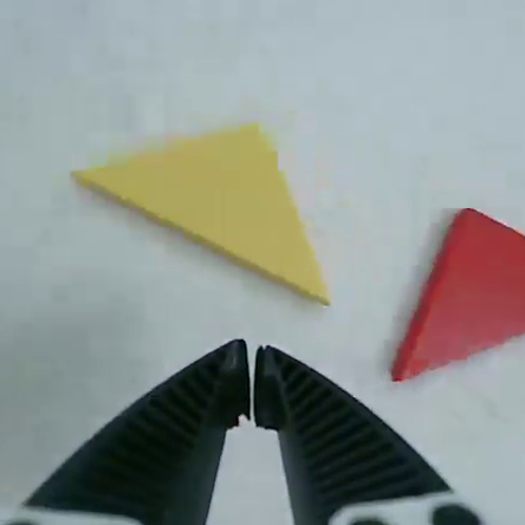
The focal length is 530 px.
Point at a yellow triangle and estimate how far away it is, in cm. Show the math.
Pixel: (212, 195)
Edge pixels: (199, 242), (258, 124)
Apparent span = √((258 - 199)² + (242 - 124)²) = 132 px
Actual span ≈ 4.8 cm
Depth = focal length · actual span / apparent span = 530 · 4.8 / 132 = 19.3 cm
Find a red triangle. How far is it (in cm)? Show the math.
Pixel: (490, 291)
Edge pixels: (461, 209), (511, 338)
Apparent span = √((511 - 461)² + (338 - 209)²) = 138 px
Actual span ≈ 4.9 cm
Depth = focal length · actual span / apparent span = 530 · 4.9 / 138 = 18.8 cm
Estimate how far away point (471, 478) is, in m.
0.19
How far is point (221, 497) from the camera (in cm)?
18.1
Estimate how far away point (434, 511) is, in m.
0.08
